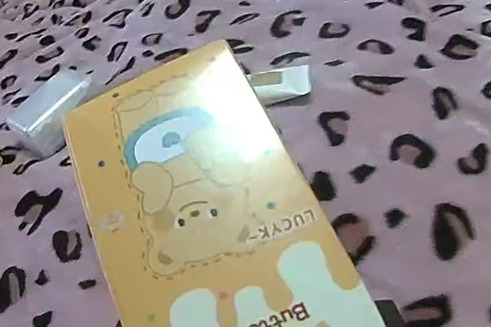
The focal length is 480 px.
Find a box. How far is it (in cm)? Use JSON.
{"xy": [240, 301], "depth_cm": 8.8}
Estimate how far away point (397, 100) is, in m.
0.331
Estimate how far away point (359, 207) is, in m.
0.270
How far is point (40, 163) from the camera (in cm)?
38.8
